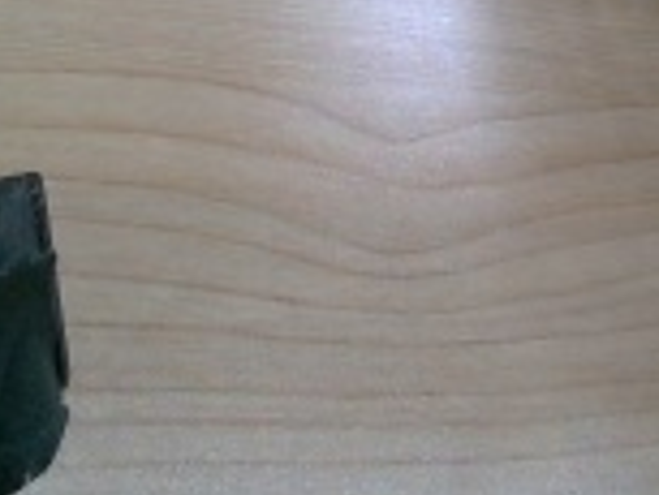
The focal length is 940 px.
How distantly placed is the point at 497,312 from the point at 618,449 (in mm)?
28

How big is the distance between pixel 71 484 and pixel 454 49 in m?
0.11

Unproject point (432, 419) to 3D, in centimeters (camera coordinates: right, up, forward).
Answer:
(1.5, -2.5, 13.4)

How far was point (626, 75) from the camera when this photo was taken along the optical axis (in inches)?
7.52

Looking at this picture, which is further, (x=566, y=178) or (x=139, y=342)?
(x=566, y=178)

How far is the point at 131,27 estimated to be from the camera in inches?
6.79

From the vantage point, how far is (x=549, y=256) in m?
0.16

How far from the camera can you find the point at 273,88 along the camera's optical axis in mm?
170

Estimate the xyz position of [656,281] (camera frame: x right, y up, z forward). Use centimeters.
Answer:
(5.7, -0.6, 15.7)

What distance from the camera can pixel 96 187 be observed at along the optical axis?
0.15 meters

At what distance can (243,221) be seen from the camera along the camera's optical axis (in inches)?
5.92

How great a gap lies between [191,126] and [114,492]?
0.211ft

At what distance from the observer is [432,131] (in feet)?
0.56

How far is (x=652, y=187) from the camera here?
171 mm

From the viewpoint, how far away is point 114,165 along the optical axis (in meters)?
0.15

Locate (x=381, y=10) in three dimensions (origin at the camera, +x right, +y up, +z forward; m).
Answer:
(0.011, 0.049, 0.190)

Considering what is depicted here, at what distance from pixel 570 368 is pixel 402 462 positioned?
1.28 inches

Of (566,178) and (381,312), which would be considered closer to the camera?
(381,312)

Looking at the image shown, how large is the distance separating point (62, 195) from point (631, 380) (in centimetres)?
9.2

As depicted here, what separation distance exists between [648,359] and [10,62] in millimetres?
116
